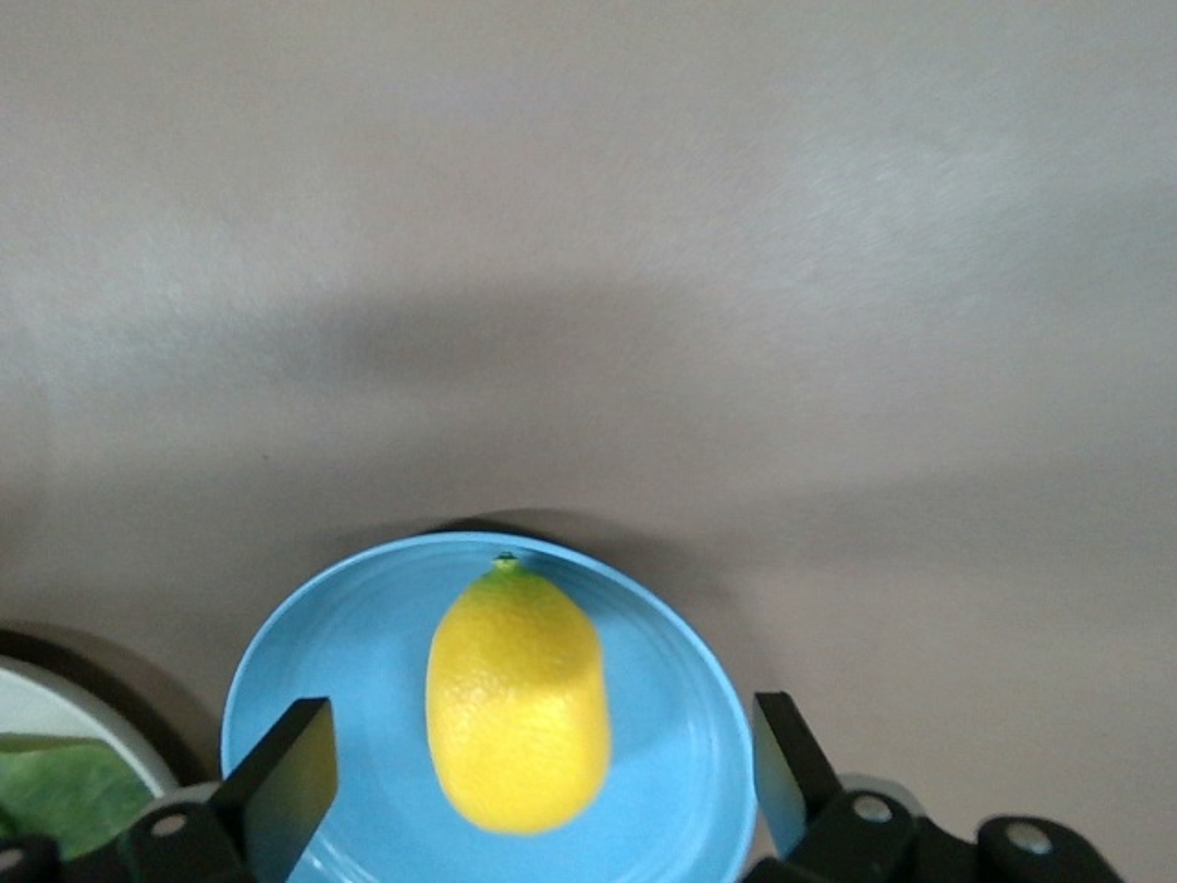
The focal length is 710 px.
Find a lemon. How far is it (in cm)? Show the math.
Position in the image: (517, 709)
Edges: (518, 563), (518, 834)
Span in the image = 834 - 563 = 271 px
Physical span ≈ 8.5 cm
Distance = focal length × physical span / span in the image = 710 × 8.5 / 271 = 22.3 cm
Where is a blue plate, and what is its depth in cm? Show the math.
Position in the image: (672, 814)
Edges: (227, 708), (740, 708)
Span in the image = 740 - 227 = 513 px
Physical span ≈ 18.6 cm
Distance = focal length × physical span / span in the image = 710 × 18.6 / 513 = 25.7 cm
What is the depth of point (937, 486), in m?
0.251
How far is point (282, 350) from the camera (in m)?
0.257
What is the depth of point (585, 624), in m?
0.239
